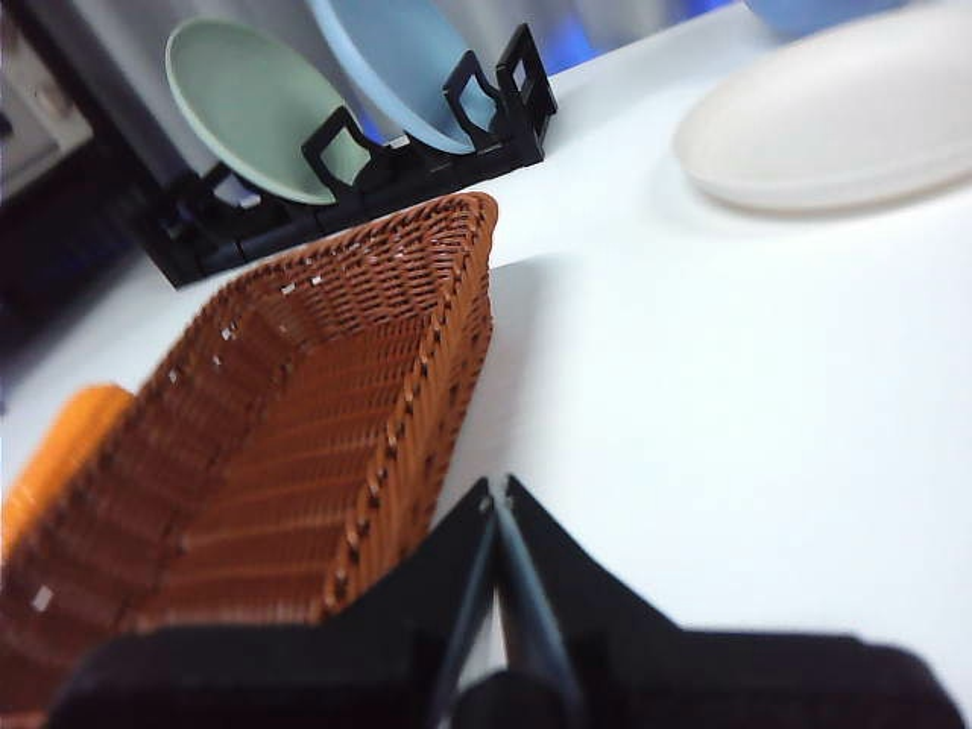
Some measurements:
<question>The brown wicker basket near (265, 479) doesn't move. Which way, right or left, does the white plate near (855, 114) need to travel in the image to reach it?</question>
<answer>left</answer>
<question>To bring the white plate near (855, 114) over to the brown wicker basket near (265, 479), does the robot need to move it down or up in the image?</question>
<answer>down</answer>
